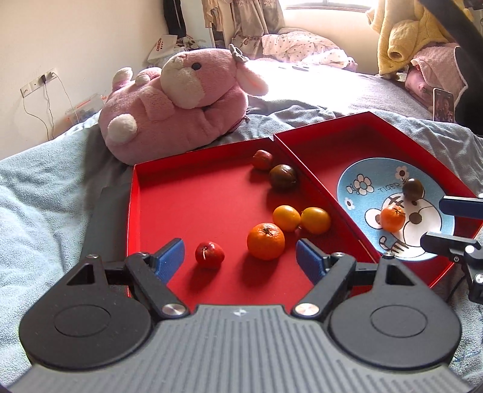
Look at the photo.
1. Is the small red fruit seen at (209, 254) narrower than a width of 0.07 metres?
yes
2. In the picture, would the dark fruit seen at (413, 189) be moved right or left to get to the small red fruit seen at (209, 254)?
left
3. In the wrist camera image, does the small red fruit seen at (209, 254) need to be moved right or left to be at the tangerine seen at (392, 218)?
right
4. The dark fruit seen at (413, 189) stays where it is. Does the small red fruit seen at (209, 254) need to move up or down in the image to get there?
up
